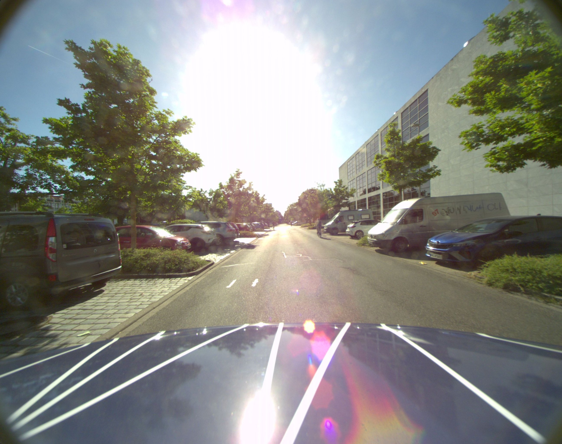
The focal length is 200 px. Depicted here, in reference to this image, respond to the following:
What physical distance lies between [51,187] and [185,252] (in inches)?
299

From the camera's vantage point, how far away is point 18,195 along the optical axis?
1068 cm

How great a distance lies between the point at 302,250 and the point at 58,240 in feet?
27.9

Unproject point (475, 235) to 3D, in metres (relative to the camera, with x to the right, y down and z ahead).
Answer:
(5.75, 0.33, 5.86)

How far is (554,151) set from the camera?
444 cm

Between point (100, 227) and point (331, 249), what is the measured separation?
9.09 m

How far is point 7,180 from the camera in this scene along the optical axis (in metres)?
8.91

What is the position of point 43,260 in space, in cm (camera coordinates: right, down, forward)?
(-438, 67, 361)

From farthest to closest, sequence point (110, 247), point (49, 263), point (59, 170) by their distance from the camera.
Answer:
point (59, 170), point (110, 247), point (49, 263)

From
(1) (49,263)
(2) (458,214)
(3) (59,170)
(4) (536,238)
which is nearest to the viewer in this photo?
(1) (49,263)

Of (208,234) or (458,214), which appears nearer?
(458,214)

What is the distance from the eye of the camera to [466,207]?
8.58 m

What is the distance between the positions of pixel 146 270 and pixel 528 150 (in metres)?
10.9

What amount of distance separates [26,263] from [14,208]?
30.1ft

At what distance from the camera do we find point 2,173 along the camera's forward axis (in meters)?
9.60

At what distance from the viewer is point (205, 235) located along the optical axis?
35.4 feet

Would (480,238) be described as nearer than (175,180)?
Yes

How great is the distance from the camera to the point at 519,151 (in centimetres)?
496

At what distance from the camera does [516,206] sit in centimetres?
1315

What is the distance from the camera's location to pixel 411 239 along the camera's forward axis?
8672mm

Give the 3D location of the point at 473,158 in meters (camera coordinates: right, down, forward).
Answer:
(15.41, -5.26, 15.86)

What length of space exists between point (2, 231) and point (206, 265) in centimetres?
477

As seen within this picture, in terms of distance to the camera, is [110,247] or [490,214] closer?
[110,247]
